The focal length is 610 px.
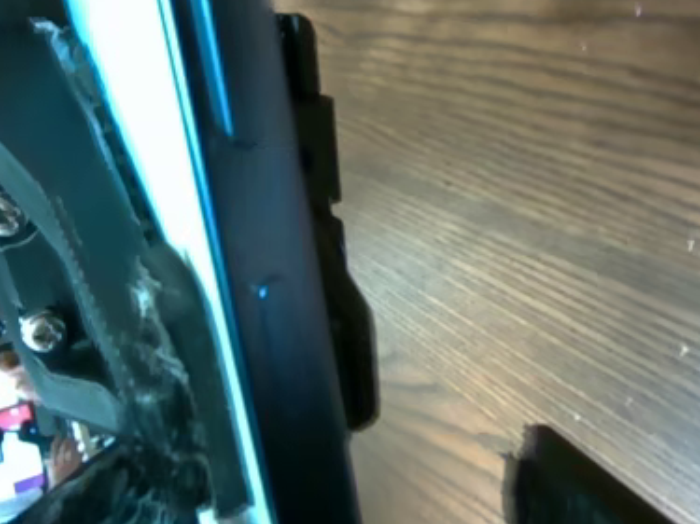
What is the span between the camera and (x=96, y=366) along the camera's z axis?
0.091 metres

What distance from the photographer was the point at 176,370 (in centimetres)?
7.4

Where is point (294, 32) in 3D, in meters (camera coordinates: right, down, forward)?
(-0.012, -0.051, 0.133)

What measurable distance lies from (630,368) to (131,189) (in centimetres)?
16.4

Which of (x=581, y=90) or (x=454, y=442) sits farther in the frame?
(x=454, y=442)

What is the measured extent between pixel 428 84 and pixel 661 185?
107 millimetres

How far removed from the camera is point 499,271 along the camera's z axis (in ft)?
0.754

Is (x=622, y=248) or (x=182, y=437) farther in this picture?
(x=622, y=248)

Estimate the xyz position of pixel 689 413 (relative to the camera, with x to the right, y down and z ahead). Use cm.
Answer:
(9.7, 4.3, 17.4)

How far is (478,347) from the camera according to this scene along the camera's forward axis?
0.814ft

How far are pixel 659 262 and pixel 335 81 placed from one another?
0.615ft

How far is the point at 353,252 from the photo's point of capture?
0.321m

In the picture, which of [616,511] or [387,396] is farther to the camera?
[387,396]

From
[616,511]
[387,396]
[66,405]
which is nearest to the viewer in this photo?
[616,511]

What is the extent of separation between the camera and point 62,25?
96 mm

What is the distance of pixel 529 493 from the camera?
3.58 inches

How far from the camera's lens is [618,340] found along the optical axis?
19.0cm

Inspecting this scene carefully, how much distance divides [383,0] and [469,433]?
191 millimetres

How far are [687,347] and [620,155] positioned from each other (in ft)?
0.190

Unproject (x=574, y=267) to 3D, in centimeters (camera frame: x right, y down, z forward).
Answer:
(7.4, 0.2, 19.9)

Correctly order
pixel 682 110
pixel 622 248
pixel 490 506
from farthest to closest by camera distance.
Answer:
1. pixel 490 506
2. pixel 622 248
3. pixel 682 110

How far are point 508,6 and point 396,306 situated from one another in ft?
0.482

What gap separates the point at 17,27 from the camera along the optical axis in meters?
0.092
